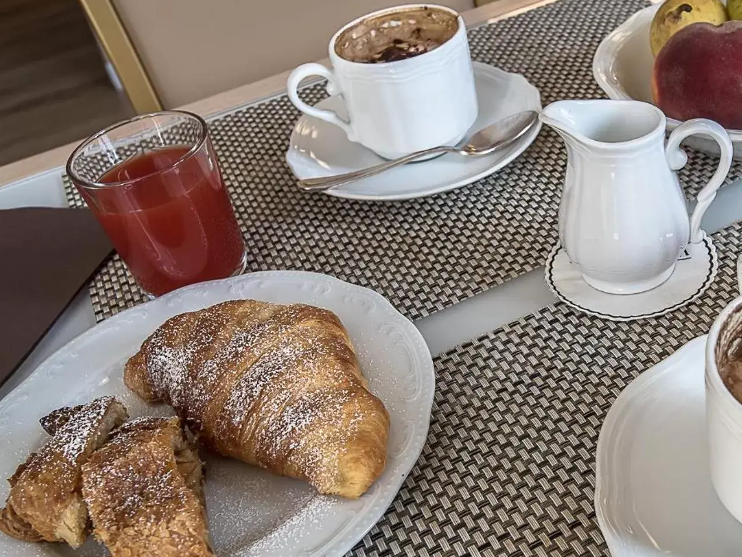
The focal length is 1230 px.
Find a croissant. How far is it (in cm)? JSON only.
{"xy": [269, 391], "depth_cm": 50.2}
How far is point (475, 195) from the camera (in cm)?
66.5
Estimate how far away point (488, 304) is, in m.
0.588
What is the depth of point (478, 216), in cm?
64.8
